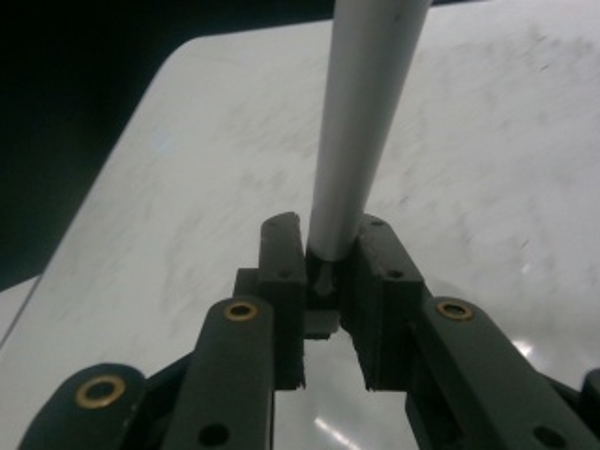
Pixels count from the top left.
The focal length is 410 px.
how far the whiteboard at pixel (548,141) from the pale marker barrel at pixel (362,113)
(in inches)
3.3
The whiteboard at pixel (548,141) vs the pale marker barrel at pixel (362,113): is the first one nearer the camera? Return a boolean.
false
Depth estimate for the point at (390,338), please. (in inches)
3.0
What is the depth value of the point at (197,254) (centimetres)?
19.0
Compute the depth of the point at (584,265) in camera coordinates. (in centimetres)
10.2
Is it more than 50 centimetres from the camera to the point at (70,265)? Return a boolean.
false
